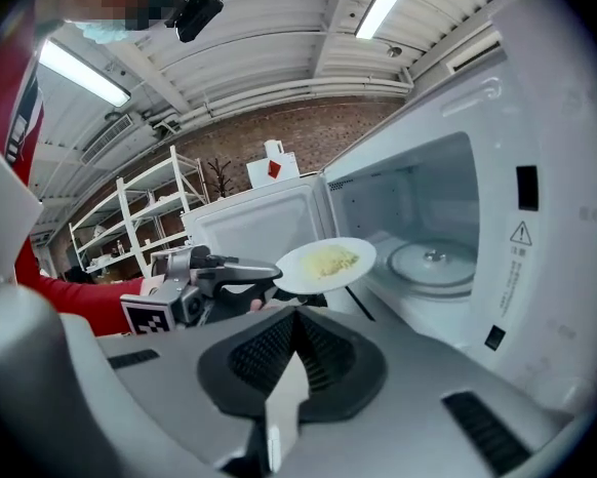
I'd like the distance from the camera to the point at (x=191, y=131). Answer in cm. Looks like 168.1 centimeters.
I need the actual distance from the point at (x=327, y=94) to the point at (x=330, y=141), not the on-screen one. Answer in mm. I'd say 746 millimeters.
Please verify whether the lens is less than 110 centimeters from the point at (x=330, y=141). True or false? false
